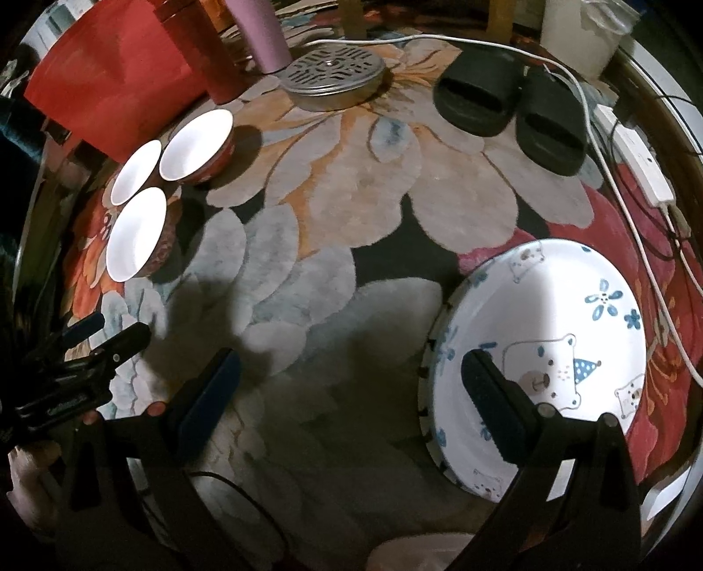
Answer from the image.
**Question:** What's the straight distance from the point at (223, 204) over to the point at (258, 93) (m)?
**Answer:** 0.212

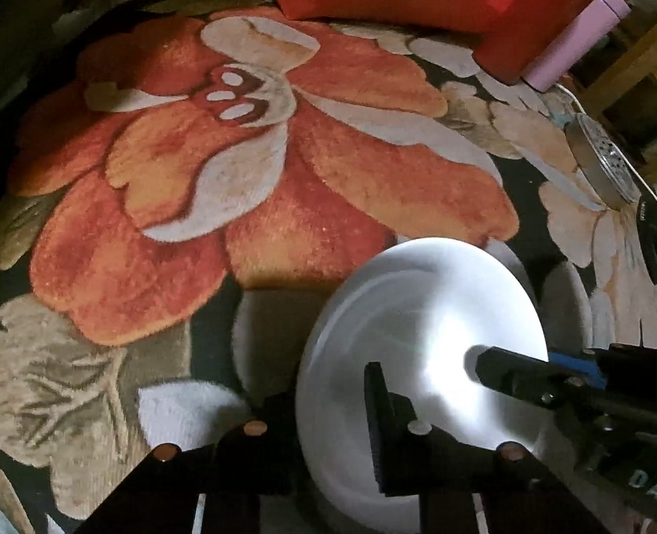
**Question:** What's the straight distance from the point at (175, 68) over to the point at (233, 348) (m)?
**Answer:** 0.201

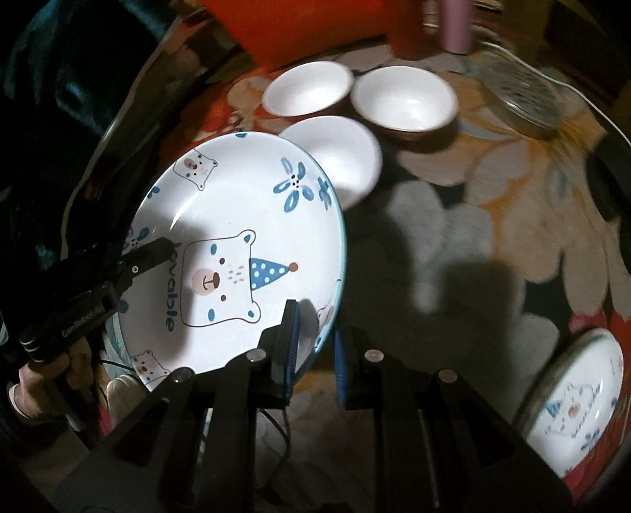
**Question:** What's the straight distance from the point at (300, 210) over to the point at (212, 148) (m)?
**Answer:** 0.084

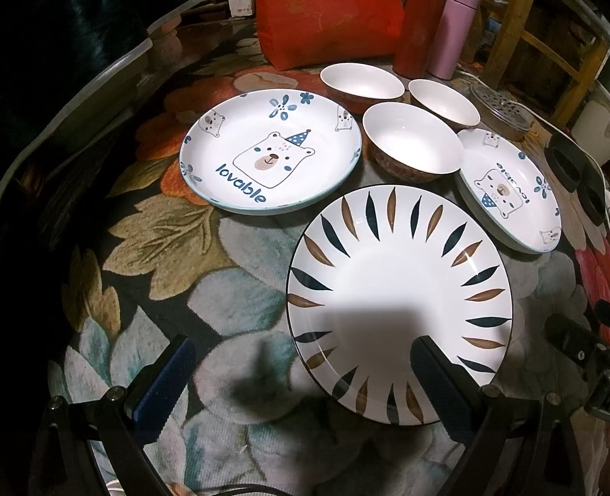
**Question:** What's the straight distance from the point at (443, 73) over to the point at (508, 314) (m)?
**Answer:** 0.477

